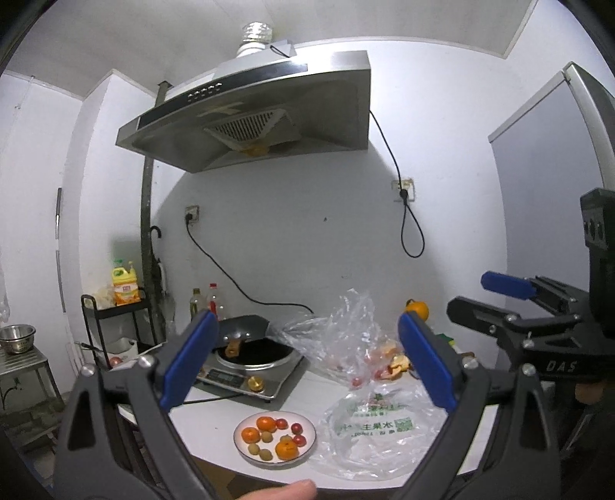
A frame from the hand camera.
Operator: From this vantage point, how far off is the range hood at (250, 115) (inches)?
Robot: Roughly 28 inches
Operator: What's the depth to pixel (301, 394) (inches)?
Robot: Roughly 23 inches
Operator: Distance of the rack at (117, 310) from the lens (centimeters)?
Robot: Roughly 81 centimeters
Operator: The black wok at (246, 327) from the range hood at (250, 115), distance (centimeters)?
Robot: Roughly 73 centimeters
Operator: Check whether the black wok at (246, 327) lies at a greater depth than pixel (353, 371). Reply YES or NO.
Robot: YES
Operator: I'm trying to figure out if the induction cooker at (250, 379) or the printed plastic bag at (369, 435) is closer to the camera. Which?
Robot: The printed plastic bag
